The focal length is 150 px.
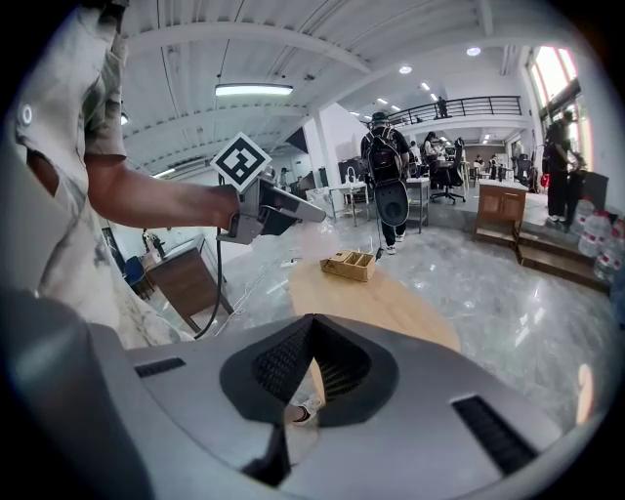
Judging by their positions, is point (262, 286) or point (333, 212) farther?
point (333, 212)

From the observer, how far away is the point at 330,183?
355.0cm

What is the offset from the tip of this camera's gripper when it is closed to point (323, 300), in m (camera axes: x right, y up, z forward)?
(0.052, -0.216, 0.582)

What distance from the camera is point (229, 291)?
5.679 feet

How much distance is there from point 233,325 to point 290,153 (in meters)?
6.413

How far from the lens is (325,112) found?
113.99 inches

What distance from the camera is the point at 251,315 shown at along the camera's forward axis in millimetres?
1287

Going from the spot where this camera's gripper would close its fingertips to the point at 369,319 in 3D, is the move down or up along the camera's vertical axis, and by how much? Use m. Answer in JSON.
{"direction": "down", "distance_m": 0.243}

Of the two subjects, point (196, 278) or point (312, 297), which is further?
point (196, 278)

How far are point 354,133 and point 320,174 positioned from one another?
180.3 centimetres

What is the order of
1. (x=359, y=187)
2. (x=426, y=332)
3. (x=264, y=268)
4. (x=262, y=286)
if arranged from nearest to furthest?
(x=426, y=332), (x=262, y=286), (x=264, y=268), (x=359, y=187)

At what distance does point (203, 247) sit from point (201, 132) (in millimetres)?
3413

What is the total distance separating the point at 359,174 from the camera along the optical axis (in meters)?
3.170

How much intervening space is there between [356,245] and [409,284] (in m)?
1.040

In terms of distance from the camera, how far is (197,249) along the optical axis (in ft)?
3.513

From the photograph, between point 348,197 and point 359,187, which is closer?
point 359,187

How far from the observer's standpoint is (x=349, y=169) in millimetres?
2841

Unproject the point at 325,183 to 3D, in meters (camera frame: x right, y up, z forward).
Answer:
(0.313, 1.735, 3.967)

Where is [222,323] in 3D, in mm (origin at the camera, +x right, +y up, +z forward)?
(-925, -792, 1235)

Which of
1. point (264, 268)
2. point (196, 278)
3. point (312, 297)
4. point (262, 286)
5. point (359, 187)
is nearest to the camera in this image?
point (312, 297)

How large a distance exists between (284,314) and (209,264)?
908mm

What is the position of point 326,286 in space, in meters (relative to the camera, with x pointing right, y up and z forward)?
(0.065, -0.225, 0.774)

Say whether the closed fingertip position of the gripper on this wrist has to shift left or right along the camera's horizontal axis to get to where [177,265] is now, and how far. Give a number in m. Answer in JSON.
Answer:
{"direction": "left", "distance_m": 1.145}

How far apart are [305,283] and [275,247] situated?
2.052m

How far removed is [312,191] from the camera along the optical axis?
355.7 cm

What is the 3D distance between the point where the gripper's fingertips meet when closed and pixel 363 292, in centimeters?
63.5

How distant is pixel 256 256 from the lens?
2583 millimetres
